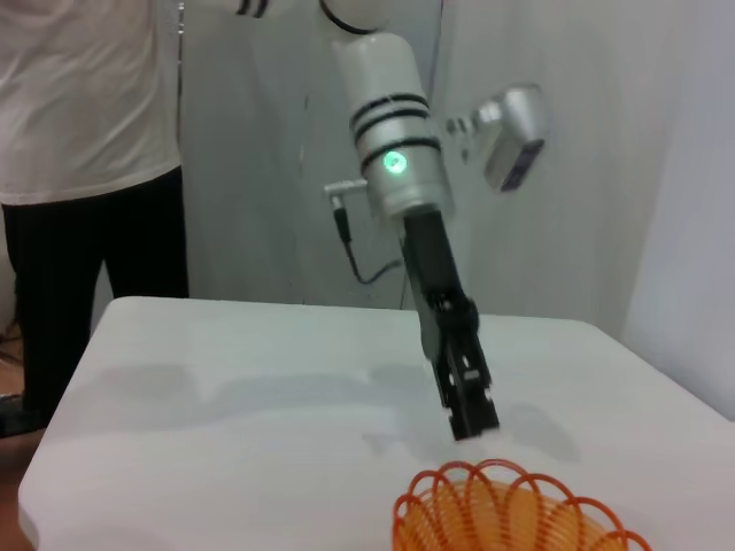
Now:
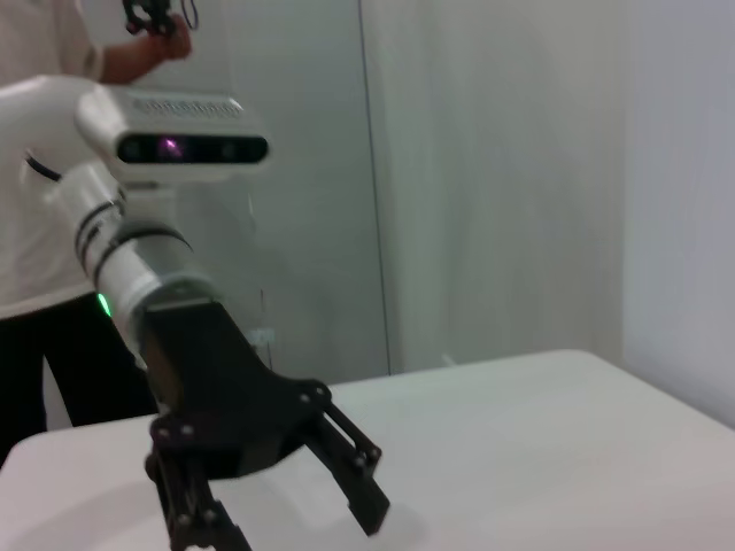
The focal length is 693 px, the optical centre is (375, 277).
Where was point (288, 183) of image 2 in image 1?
[342, 129]
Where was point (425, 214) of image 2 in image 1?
[465, 182]
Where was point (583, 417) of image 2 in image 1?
[575, 366]
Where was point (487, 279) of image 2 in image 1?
[511, 250]
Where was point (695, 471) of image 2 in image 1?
[657, 418]
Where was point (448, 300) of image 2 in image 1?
[469, 264]
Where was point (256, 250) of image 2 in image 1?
[300, 186]
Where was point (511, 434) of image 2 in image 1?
[514, 366]
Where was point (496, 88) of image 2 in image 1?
[557, 79]
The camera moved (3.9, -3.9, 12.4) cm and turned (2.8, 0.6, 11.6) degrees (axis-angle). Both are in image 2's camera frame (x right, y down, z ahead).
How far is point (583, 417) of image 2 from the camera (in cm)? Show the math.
Same point in image 1: (575, 366)
Lens distortion: small
Without the rotation = (575, 366) rotated by (-2.8, -0.6, -11.6) degrees = (586, 359)
Parallax in y = 359 - 417 = -58 px
Pixels from centre = 359 - 277 = 82 px
Depth = (focal length * move down - pixels from centre * move ahead) / parallax = (693 * (-3.9) - 82 * 12.4) / (-58) = (-2702.7 - 1016.8) / (-58) = -3719.5 / (-58) = 64.1 cm
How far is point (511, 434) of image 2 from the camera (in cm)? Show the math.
Same point in image 1: (514, 366)
Lens distortion: small
Without the rotation = (514, 366) rotated by (-2.8, -0.6, -11.6) degrees = (526, 371)
Parallax in y = 371 - 434 = -63 px
Pixels from centre = 371 - 277 = 94 px
Depth = (focal length * move down - pixels from centre * move ahead) / parallax = (693 * (-3.9) - 94 * 12.4) / (-63) = (-2702.7 - 1165.6) / (-63) = -3868.3 / (-63) = 61.4 cm
